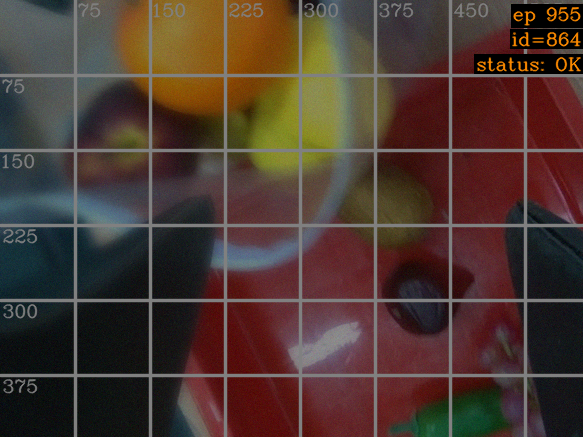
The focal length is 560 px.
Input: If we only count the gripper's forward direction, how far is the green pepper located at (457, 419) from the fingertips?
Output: 14 mm.
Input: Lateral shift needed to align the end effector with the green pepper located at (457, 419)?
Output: It comes to 66 mm right.
